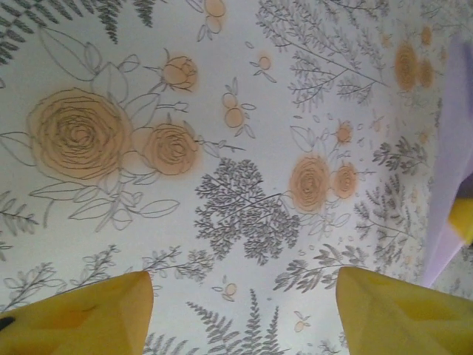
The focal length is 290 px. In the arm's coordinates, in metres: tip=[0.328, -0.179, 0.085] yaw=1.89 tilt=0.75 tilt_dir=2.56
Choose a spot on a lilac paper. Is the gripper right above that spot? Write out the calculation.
Lilac paper: at (454, 164)
Spot straight below the gripper: (166, 244)
Gap right in the picture ≈ 0.196 m
Gap up in the picture ≈ 0.039 m
Picture right, in the arm's axes = (cos(yaw), sin(yaw)) = (cos(1.89), sin(1.89)) = (-0.314, 0.949)
Picture up, in the arm's axes = (-sin(yaw), cos(yaw)) = (-0.949, -0.314)
Move = gap right × picture right + gap up × picture up = 0.196 × (-0.314, 0.949) + 0.039 × (-0.949, -0.314) = (-0.099, 0.174) m
New position = tip + move = (0.328, -0.179) + (-0.099, 0.174) = (0.229, -0.005) m
Distance to move = √((-0.099)² + 0.174²) = 0.200 m
Lined up (within 0.02 m)? 0.200 ≥ 0.02, so no
